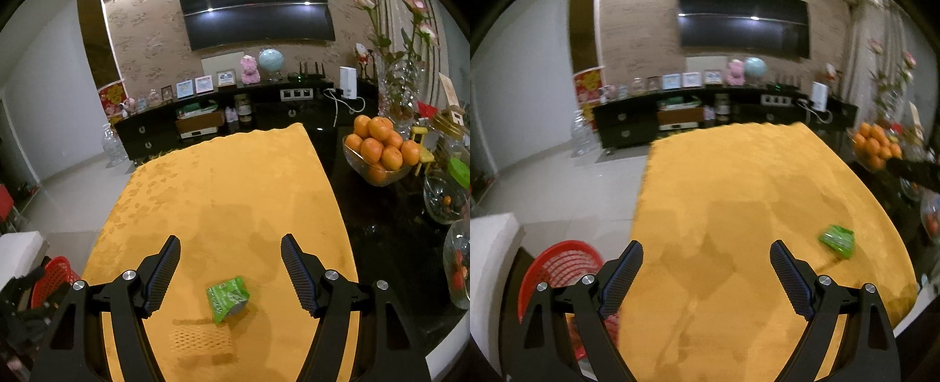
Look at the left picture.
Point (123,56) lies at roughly 120.1 cm from the camera.
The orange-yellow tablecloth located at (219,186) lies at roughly 41.2 cm from the camera.
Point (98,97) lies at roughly 142.1 cm from the camera.
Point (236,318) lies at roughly 19.9 cm from the camera.
